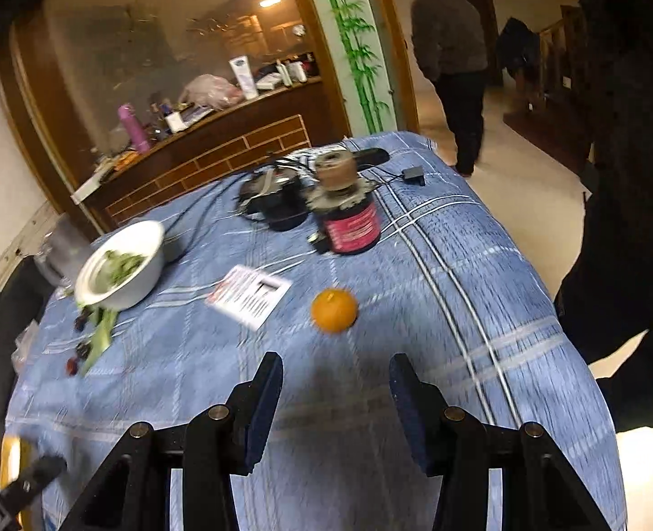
**Question:** Estimate how far from the lens the spot at (339, 317) is.
**Answer:** Depth: 19.4 centimeters.

**Question:** Please tell me the depth of the spot at (132, 313) as seen from the camera.
**Answer:** Its depth is about 28.9 centimeters.

**Question:** Does the gap between the lens and the orange exceed 40 centimeters?
**Answer:** No

**Question:** In this picture, how far from the camera is the paper card?
**Answer:** Roughly 25.8 centimeters from the viewpoint.

